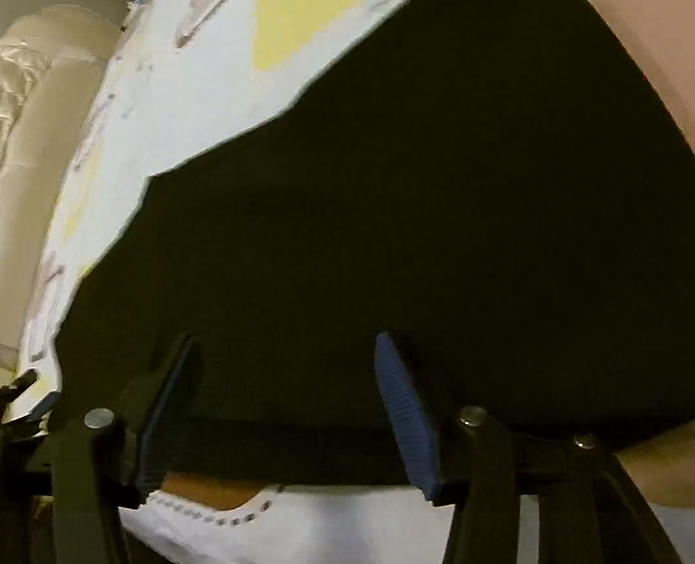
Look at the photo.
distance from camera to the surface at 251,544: 156 mm
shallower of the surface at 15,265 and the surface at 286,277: the surface at 286,277
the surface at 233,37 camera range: 355 mm
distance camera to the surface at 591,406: 91 mm
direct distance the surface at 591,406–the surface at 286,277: 133 mm
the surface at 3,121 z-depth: 958 mm
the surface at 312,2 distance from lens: 260 mm
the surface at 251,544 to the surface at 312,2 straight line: 361 mm
